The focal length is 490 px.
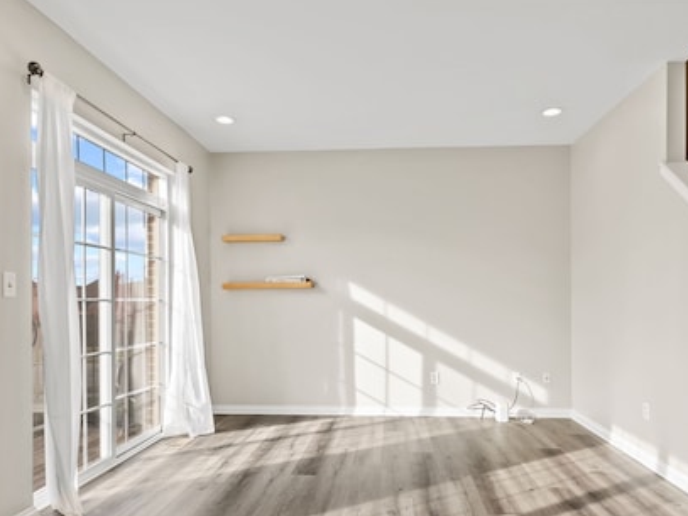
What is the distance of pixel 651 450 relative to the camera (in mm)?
3125

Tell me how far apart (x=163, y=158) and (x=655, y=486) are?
4.15 metres

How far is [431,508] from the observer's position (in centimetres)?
254

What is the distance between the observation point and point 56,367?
8.13 feet

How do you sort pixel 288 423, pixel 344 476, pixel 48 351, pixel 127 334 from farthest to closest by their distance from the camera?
pixel 288 423, pixel 127 334, pixel 344 476, pixel 48 351

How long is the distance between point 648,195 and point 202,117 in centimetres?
336

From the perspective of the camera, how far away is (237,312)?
488cm

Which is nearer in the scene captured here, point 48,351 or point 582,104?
point 48,351

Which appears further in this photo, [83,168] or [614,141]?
[614,141]

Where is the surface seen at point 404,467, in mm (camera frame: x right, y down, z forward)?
(412, 1413, 3189)

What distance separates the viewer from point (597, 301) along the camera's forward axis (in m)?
4.04

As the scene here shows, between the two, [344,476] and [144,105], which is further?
[144,105]

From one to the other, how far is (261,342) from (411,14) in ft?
10.7

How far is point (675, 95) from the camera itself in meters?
3.14

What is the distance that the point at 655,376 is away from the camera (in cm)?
316

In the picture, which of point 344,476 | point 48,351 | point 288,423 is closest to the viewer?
point 48,351

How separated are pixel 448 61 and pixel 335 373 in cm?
292

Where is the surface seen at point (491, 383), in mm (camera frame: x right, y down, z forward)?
(1404, 1198, 4556)

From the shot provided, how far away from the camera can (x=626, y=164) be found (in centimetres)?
362

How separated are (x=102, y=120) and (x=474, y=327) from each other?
11.3ft

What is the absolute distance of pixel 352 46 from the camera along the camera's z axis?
2.96 meters

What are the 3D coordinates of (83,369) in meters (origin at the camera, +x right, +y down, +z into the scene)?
(-1.62, 0.71, 3.08)

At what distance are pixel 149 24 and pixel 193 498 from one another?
8.58ft
